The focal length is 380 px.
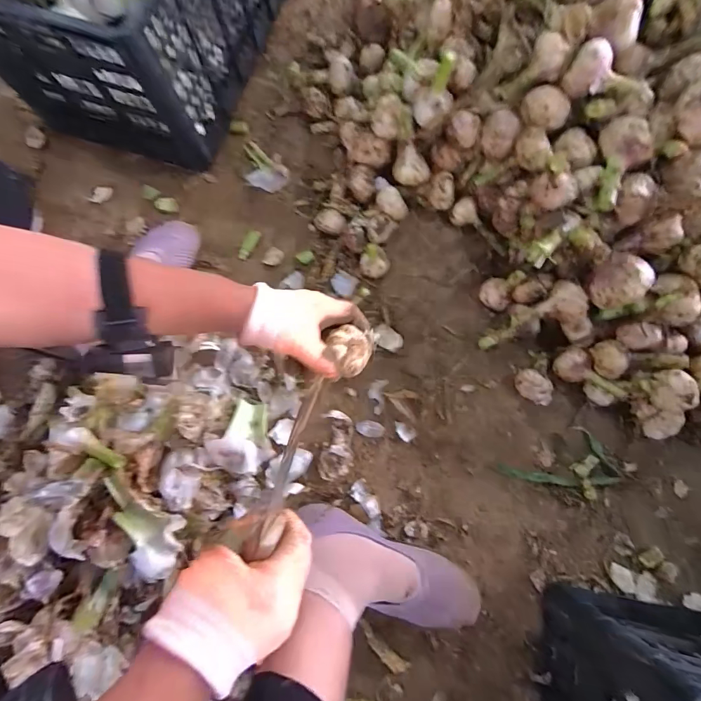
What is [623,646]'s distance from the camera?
0.34m

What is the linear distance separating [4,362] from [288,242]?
0.47m

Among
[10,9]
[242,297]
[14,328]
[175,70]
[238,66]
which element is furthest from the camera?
[238,66]

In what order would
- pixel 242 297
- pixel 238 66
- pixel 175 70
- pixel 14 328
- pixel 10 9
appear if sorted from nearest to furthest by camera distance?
1. pixel 14 328
2. pixel 242 297
3. pixel 10 9
4. pixel 175 70
5. pixel 238 66

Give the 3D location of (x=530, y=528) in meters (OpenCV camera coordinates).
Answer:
(0.235, 0.233, 0.498)

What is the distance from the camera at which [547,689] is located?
0.45 m

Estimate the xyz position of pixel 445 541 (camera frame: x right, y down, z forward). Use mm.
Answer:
(124, 249, 496)

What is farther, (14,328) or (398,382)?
(398,382)

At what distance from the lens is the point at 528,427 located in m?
0.53

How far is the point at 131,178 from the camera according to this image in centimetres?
63.9

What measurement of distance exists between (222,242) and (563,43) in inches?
20.35

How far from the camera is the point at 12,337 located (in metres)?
0.27

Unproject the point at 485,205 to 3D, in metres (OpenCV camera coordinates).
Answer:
(0.205, -0.221, 0.577)

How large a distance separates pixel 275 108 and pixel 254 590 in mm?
704

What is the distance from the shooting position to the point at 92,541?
1.492ft

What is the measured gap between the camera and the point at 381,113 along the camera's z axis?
21.36 inches

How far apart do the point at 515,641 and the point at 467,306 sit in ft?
1.45

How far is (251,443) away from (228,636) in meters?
0.28

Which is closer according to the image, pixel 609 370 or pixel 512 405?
pixel 609 370

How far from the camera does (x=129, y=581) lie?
1.565ft

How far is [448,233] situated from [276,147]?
1.064 ft

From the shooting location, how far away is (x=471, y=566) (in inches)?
19.23

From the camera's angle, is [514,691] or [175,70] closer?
[514,691]
